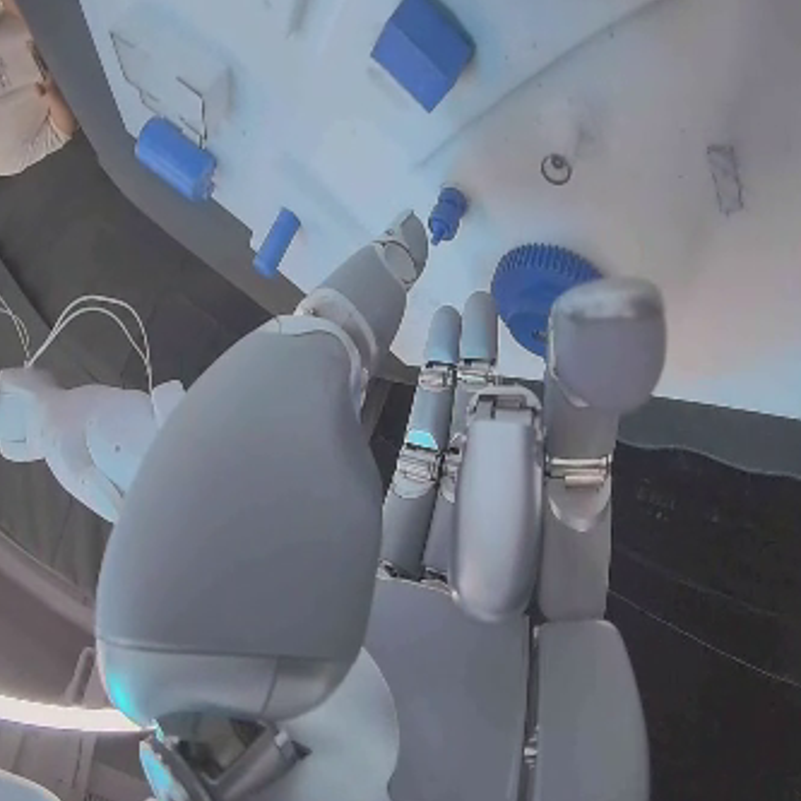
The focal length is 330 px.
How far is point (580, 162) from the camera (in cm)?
7.9
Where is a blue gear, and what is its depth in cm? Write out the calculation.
Location: (542, 285)
Endpoints: (507, 327), (567, 248)
Size in pixels = √((567 − 507)² + (327 − 248)²) = 99 px
Actual size ≈ 3.7 cm
Distance from the camera = focal length × actual size / size in pixels = 330 × 3.7 / 99 = 12.3 cm
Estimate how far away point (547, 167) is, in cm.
8.0
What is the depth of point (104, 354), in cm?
111.3
